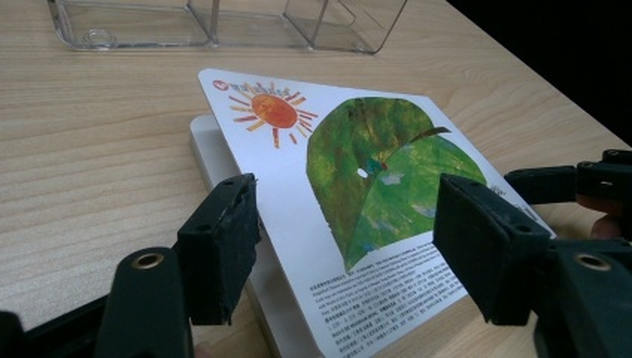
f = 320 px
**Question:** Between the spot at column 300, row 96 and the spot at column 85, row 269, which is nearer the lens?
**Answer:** the spot at column 85, row 269

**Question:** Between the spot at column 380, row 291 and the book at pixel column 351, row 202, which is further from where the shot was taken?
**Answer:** the book at pixel column 351, row 202

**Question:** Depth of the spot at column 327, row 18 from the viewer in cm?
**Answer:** approximately 26.7 cm

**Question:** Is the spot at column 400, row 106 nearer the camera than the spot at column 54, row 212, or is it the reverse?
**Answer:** the spot at column 54, row 212

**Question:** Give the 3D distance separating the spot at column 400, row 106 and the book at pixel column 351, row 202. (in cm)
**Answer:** approximately 10.5 cm

